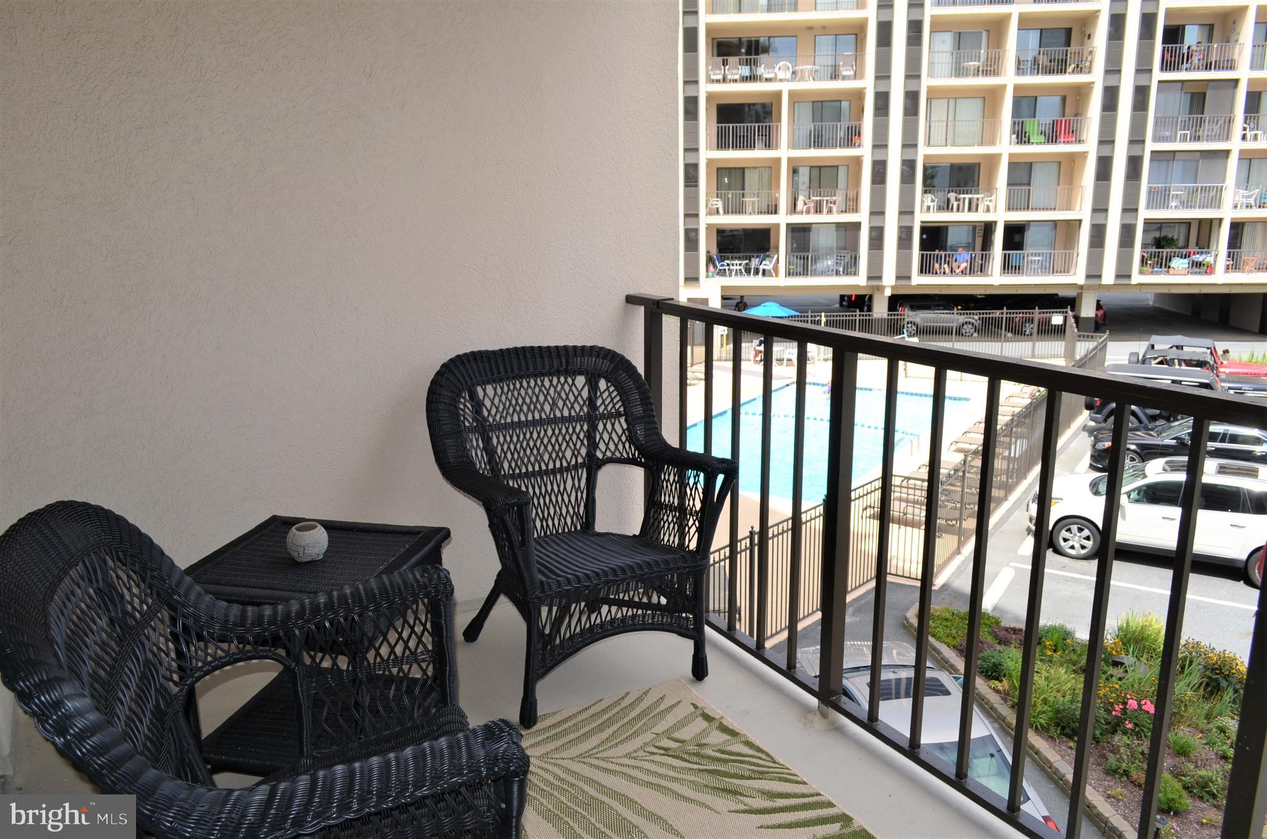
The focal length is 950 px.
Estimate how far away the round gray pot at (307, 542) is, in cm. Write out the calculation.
Edge pixels: (286, 542), (328, 542)
Real size: about 10.0 cm
Size in the image = 328 - 286 = 42 px
Depth = focal length * real size / size in the image = 950 * 10.0 / 42 = 226.2 cm
